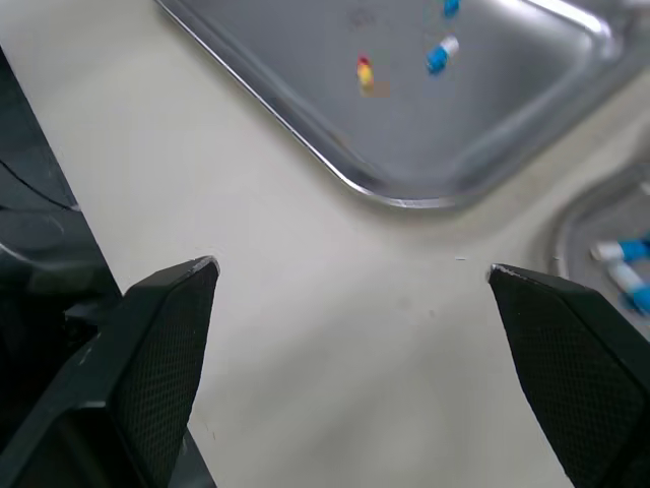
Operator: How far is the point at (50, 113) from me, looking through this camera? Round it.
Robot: roughly 26 cm
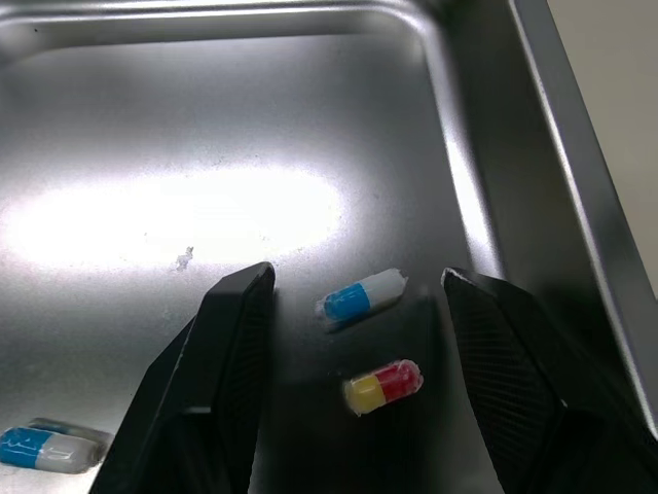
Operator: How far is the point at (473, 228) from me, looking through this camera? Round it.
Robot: roughly 12 cm
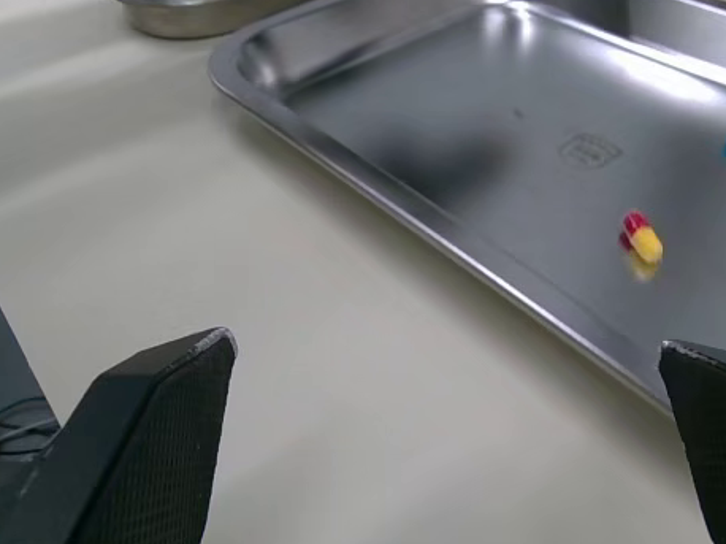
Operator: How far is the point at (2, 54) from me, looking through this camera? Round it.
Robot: roughly 37 cm
